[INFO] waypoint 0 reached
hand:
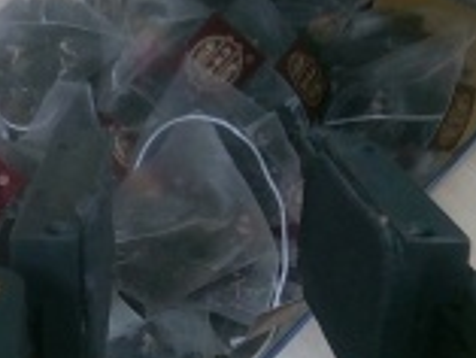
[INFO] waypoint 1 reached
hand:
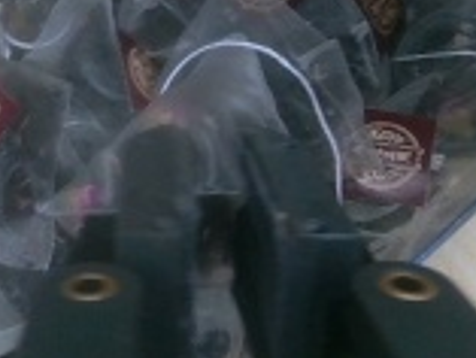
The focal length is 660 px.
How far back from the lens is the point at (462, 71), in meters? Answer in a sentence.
The depth is 0.146 metres.
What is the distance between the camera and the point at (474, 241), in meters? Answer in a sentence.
I'd say 0.194 metres.
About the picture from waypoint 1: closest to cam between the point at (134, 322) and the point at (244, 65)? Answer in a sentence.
The point at (134, 322) is nearer the lens.
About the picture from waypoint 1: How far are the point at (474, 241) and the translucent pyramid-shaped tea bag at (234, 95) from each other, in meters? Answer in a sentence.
The distance is about 0.108 metres.
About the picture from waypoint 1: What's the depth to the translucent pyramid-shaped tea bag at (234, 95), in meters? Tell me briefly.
0.113 metres, roughly.
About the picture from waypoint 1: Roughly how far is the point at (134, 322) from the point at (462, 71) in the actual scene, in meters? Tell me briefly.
Approximately 0.106 metres.
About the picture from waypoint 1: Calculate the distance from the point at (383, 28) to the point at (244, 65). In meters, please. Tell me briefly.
0.036 metres or so.
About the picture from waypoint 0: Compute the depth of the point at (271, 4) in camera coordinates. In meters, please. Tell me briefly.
About 0.182 metres from the camera.
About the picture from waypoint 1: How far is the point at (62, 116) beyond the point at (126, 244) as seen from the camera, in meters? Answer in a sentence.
The gap is 0.063 metres.
